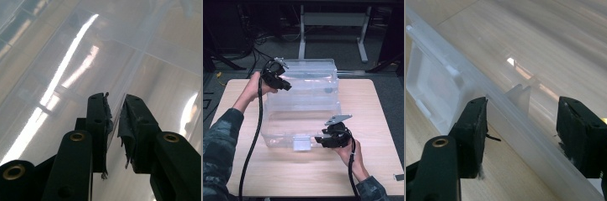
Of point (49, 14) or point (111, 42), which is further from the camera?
point (49, 14)

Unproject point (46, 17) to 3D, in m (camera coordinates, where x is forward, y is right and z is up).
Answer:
(0.370, -0.111, 0.169)

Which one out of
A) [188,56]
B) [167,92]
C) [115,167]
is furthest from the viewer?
[188,56]

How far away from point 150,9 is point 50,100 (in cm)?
27.0

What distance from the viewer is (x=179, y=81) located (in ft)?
1.034

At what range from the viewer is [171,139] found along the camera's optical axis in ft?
0.241

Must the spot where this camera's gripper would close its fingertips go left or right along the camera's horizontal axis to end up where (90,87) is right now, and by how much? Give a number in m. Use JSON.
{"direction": "left", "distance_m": 0.027}

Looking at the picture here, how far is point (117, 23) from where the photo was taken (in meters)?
0.360

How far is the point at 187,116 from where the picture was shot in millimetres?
294

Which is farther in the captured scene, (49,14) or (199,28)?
(49,14)

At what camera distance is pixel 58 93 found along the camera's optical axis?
31.3cm

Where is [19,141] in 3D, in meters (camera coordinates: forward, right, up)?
(0.286, -0.128, -0.064)

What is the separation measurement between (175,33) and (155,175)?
335 mm

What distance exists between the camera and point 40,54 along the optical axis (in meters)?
0.340

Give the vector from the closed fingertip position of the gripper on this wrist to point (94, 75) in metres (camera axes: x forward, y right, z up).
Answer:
(0.210, -0.020, 0.053)

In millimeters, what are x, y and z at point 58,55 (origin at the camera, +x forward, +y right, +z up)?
(338, -79, 84)

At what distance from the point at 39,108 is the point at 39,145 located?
0.061 meters

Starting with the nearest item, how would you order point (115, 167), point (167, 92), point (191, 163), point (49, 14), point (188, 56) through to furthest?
point (191, 163)
point (115, 167)
point (167, 92)
point (188, 56)
point (49, 14)

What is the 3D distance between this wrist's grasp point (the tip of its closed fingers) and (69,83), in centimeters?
21.7

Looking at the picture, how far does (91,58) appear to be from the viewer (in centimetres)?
33.4

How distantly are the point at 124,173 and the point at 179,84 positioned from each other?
0.174 meters

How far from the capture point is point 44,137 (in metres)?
0.289

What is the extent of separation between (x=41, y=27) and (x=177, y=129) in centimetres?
31.5

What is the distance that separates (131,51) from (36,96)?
18.9 centimetres

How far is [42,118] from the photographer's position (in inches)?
11.76

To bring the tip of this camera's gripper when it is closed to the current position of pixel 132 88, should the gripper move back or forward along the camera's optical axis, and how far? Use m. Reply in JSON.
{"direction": "forward", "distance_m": 0.201}

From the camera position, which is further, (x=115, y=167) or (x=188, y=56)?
(x=188, y=56)
